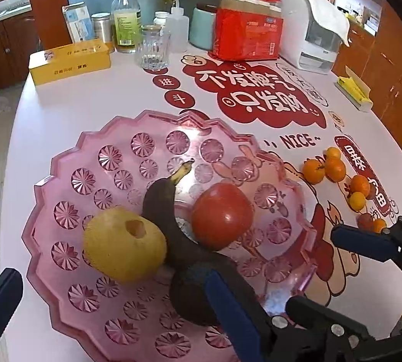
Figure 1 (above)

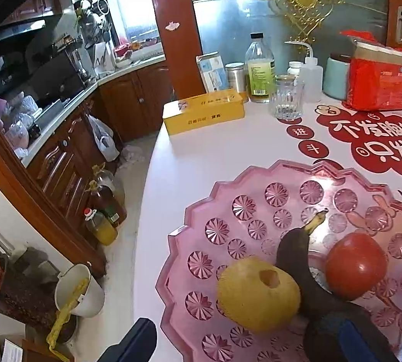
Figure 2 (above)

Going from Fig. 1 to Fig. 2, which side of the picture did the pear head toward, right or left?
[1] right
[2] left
[1]
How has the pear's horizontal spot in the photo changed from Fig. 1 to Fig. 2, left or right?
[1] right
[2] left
[1]
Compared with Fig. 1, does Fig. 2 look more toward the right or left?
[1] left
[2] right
[1]
